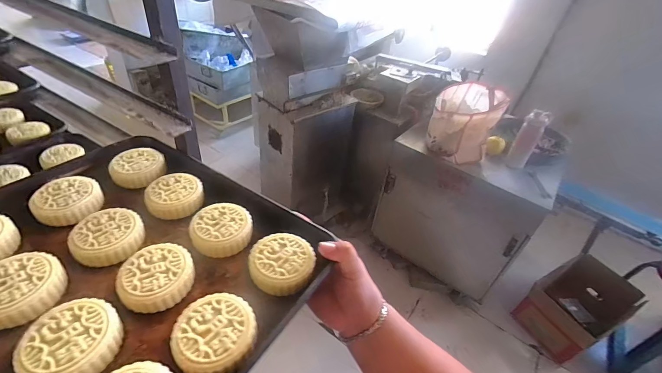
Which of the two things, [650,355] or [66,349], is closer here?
[66,349]

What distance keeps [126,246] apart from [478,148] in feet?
4.718

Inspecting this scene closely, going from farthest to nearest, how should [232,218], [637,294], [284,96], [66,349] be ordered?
1. [637,294]
2. [284,96]
3. [232,218]
4. [66,349]

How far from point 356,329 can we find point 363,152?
162.3cm

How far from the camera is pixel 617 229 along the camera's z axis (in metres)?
1.743

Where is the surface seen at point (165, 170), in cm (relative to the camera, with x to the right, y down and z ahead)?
(-25.1, -2.5, 48.0)

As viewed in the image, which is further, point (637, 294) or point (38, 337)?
point (637, 294)

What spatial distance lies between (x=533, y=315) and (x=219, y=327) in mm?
1936

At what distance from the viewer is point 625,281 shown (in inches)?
64.55

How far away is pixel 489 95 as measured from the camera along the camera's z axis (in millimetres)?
1428

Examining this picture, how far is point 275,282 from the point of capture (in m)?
0.334

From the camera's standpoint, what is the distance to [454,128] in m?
1.356

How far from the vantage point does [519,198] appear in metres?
1.307

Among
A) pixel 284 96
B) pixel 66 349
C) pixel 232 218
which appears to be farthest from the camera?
pixel 284 96

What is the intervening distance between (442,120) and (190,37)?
210.4 centimetres

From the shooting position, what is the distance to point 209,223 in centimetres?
38.2

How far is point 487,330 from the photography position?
1681 mm

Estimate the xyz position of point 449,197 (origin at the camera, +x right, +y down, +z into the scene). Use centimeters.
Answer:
(57.8, 5.2, 154.1)

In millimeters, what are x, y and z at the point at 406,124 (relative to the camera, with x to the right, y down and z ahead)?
(390, -319, 1631)

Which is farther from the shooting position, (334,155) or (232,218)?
(334,155)

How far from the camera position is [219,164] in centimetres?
258.7

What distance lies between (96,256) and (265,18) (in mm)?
1278

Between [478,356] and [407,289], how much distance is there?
467 mm
